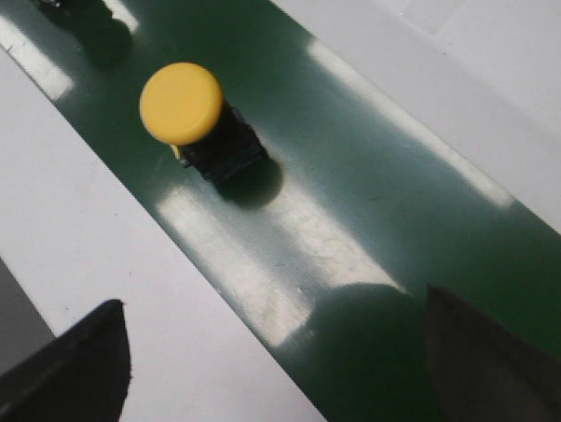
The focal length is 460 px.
From the viewpoint of this photo, the spot at pixel (237, 74) is 11.0 inches away.
From the viewpoint of this photo, the spot at pixel (271, 119) is 10.7 inches away.
From the viewpoint of this photo, the spot at pixel (497, 88) is 12.6 inches away.
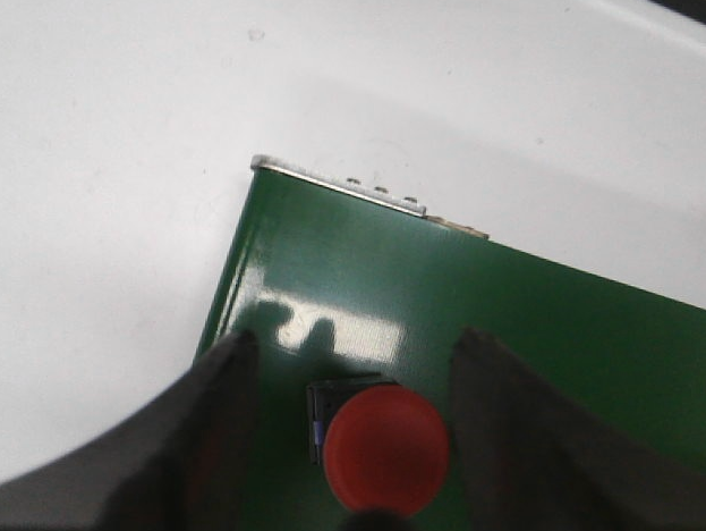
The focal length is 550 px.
From the viewpoint of this photo, the spot at pixel (432, 374) is 9.7 inches away.
From the viewpoint of this photo, the spot at pixel (488, 283) is 9.9 inches away.
From the viewpoint of this photo, the spot at pixel (325, 162) is 12.3 inches away.
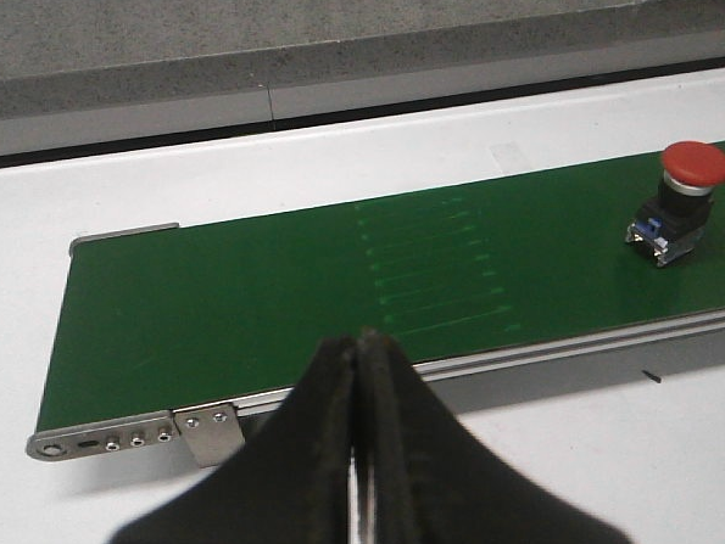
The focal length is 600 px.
From the viewpoint of this photo, the spot at pixel (546, 213) is 17.0 inches away.
From the viewpoint of this photo, the spot at pixel (629, 244) is 16.1 inches away.
From the viewpoint of this photo, the spot at pixel (553, 21) is 22.7 inches away.
